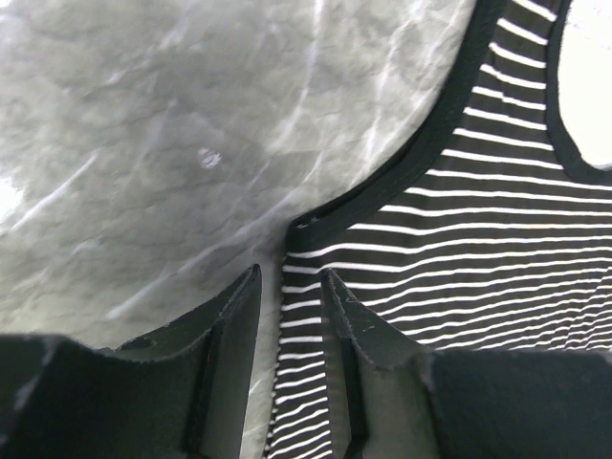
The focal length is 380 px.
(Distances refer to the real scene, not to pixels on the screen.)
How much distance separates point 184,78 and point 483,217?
170mm

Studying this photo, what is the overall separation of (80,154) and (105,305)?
0.173 ft

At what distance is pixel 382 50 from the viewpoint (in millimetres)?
138

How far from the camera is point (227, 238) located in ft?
0.460

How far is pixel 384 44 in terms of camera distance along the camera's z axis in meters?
0.138

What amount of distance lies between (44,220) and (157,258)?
0.116 feet

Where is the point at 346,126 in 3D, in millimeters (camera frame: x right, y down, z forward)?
(16, -41, 144)

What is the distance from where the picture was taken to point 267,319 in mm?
166

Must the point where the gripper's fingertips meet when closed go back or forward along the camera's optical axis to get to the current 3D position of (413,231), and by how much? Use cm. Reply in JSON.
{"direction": "forward", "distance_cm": 3.6}

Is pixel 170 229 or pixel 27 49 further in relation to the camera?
pixel 170 229

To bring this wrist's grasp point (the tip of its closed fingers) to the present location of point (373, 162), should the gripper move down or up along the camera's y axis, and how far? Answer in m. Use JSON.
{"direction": "up", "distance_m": 0.047}

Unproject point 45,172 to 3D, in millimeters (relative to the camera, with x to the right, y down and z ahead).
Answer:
(-74, -17, 105)

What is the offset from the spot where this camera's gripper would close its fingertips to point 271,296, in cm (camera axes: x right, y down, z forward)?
(-0.8, 1.0, 1.2)

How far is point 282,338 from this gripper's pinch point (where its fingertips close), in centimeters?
4.0

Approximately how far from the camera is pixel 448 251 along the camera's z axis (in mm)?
205

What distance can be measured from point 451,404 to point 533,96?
203mm

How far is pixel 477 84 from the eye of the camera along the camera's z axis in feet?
0.537

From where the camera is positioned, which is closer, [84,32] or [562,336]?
[84,32]

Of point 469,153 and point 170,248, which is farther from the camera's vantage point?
point 469,153

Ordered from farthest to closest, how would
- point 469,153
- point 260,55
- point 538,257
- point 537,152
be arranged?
point 538,257
point 537,152
point 469,153
point 260,55

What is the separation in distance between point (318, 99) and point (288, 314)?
9.2cm

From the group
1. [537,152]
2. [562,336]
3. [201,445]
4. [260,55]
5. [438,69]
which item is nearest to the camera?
[201,445]

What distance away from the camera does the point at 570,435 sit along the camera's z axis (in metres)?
0.029

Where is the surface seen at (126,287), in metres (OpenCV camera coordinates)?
(-0.062, 0.019, 0.130)

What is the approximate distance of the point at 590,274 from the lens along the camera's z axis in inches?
12.03

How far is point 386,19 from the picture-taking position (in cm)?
13.4

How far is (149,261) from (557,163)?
0.748 ft
